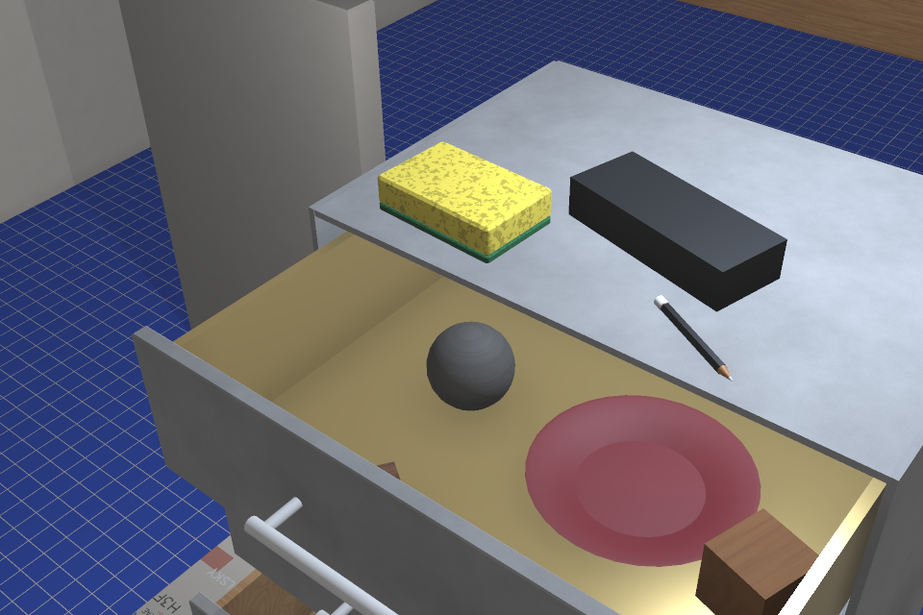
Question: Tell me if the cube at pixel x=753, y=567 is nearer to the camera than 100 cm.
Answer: Yes.

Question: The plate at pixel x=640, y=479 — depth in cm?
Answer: 76.0

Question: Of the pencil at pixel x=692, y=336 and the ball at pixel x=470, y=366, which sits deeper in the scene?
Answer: ball

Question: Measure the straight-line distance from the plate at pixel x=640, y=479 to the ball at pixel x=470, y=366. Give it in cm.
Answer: 14.4

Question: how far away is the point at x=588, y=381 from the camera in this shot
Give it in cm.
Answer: 84.8

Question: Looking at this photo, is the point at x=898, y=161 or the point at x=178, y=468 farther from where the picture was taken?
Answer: point at x=898, y=161

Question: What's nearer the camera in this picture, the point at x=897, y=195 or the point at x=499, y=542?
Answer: point at x=499, y=542

